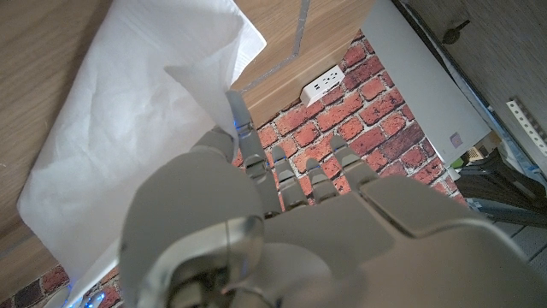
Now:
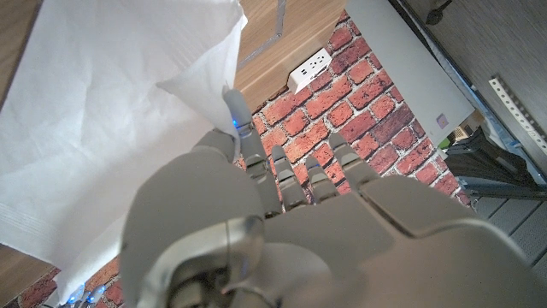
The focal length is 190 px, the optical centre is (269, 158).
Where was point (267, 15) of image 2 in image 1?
[286, 39]
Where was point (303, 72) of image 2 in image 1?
[316, 87]
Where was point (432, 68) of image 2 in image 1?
[447, 87]
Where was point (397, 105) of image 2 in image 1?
[408, 123]
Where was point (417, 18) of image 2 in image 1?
[434, 37]
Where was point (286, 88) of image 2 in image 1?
[299, 101]
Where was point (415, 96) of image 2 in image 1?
[429, 113]
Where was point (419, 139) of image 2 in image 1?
[428, 158]
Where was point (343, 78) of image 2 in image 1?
[354, 94]
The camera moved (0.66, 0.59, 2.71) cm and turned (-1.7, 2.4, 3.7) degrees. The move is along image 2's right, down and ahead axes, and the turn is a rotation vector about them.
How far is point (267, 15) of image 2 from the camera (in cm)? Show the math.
Match in image 1: (286, 39)
Lens distortion: small, but non-square pixels can throw off triangulation
Depth by eye ~ 31.9 cm
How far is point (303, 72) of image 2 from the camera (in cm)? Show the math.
Match in image 1: (316, 87)
Lens distortion: small, but non-square pixels can throw off triangulation
Depth by eye ~ 60.1 cm
